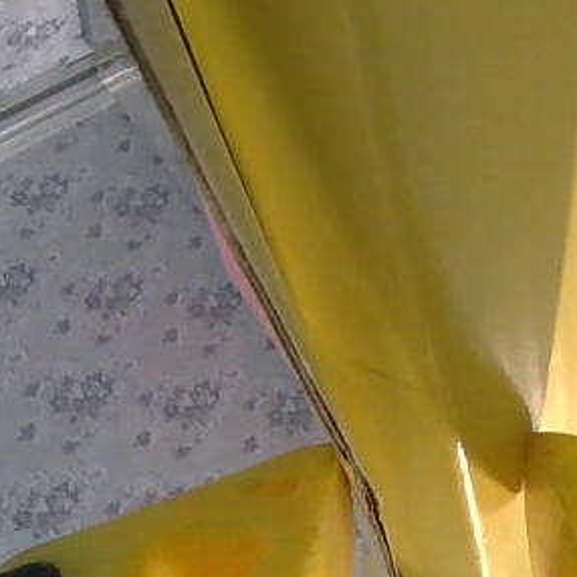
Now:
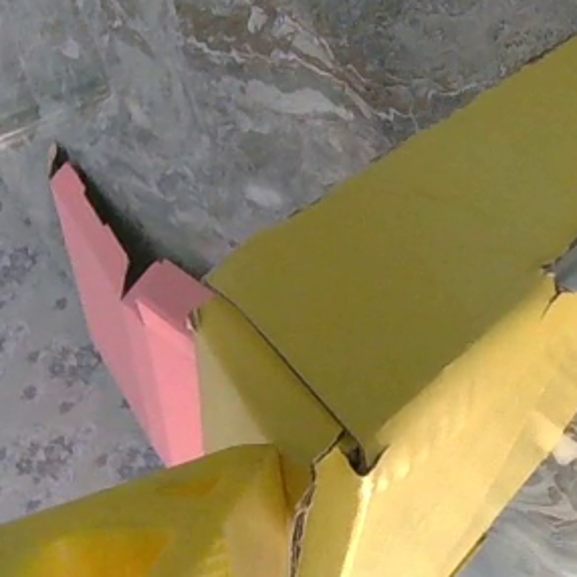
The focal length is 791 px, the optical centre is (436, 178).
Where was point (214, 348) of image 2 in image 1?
moved
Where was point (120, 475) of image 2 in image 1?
[270, 420]
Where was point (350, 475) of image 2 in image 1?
moved
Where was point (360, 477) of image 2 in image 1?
moved
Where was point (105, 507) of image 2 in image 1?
on the gripper
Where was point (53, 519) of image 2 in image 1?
on the gripper
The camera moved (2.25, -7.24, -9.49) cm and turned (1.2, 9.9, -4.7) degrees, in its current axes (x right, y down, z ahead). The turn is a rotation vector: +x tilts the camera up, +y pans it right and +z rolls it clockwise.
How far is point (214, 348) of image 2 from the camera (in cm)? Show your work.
Same point in image 1: it moved, so can't triangulate
Estimated depth ≈ 10.0 cm
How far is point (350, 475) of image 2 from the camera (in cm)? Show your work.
Same point in image 1: it moved, so can't triangulate
Estimated depth ≈ 9.0 cm
